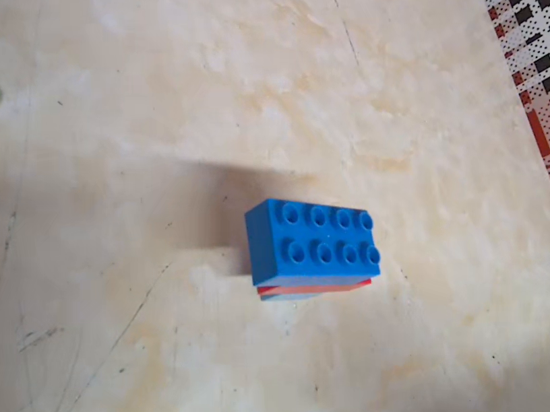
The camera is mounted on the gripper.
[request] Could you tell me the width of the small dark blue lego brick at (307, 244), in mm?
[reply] Close to 33 mm.
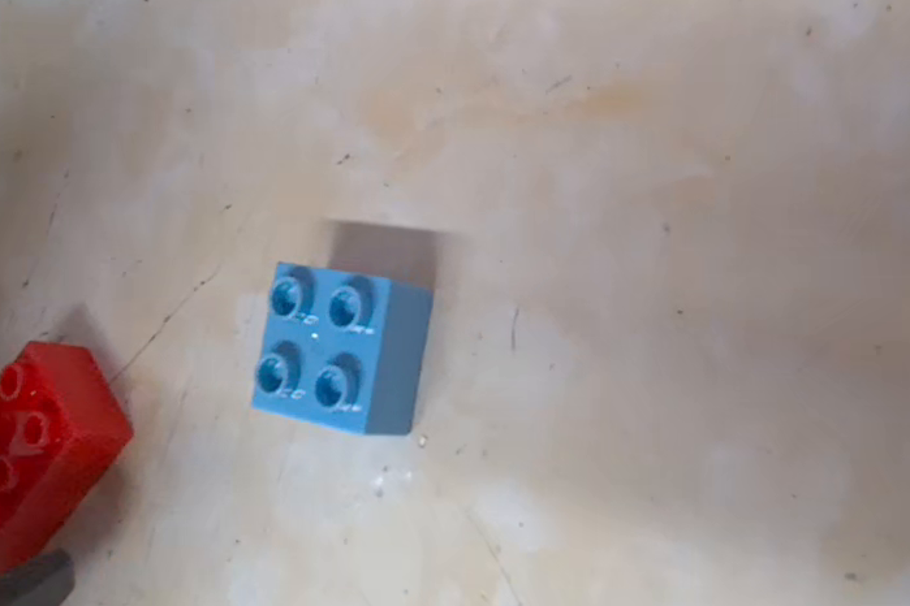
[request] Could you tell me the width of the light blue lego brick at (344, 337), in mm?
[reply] Close to 37 mm.
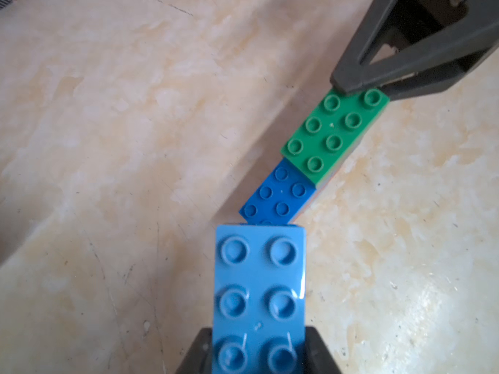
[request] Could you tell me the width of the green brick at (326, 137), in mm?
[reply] Close to 33 mm.
